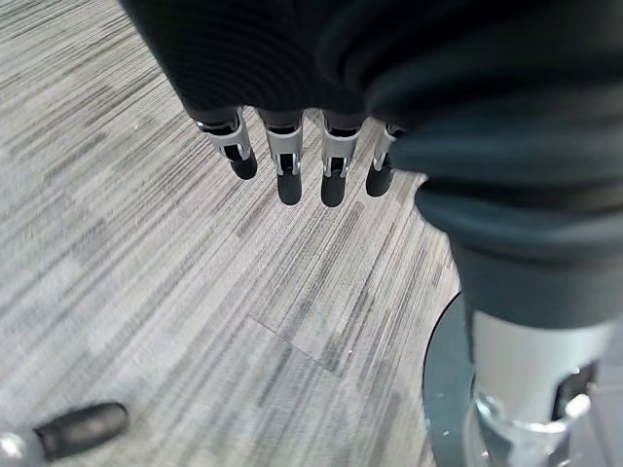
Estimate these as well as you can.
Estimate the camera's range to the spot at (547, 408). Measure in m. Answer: The spot at (547, 408) sits about 0.077 m away.
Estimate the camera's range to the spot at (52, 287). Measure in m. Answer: The spot at (52, 287) sits about 0.466 m away.
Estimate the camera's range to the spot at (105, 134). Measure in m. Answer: The spot at (105, 134) sits about 0.559 m away.
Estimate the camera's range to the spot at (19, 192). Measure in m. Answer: The spot at (19, 192) sits about 0.480 m away.
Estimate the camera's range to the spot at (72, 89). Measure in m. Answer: The spot at (72, 89) sits about 0.555 m away.
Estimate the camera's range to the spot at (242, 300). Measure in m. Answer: The spot at (242, 300) sits about 0.580 m away.
